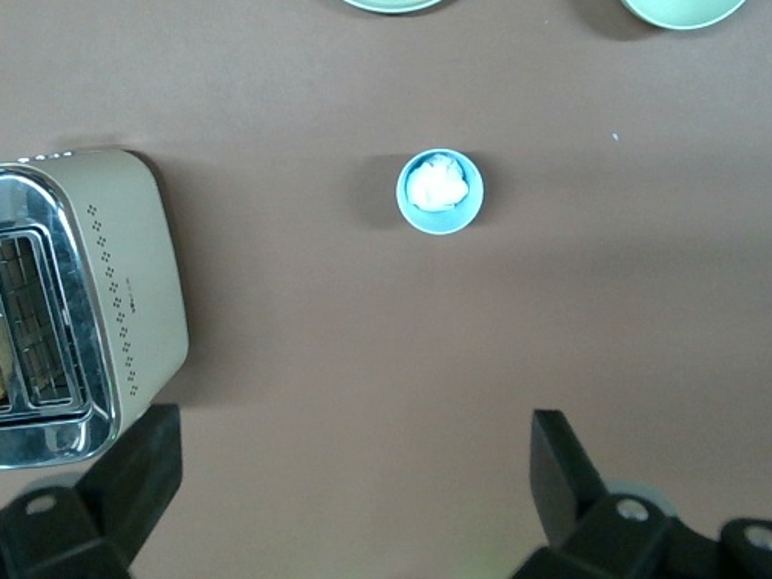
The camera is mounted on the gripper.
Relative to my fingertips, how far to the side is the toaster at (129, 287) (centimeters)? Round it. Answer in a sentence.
To line the gripper up with the toaster at (129, 287), it needs to move 22 centimeters left.
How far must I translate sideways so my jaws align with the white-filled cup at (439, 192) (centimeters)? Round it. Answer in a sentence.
The TCP must translate sideways to align with the white-filled cup at (439, 192), by 5 centimeters right.
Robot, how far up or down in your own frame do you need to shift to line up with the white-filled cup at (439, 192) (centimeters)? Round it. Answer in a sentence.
The up/down move of the end effector in its own frame that lines it up with the white-filled cup at (439, 192) is 5 centimeters up.
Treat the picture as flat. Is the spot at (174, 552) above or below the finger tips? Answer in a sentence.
In the picture, the spot at (174, 552) is below the finger tips.
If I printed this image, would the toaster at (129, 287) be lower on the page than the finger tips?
No.
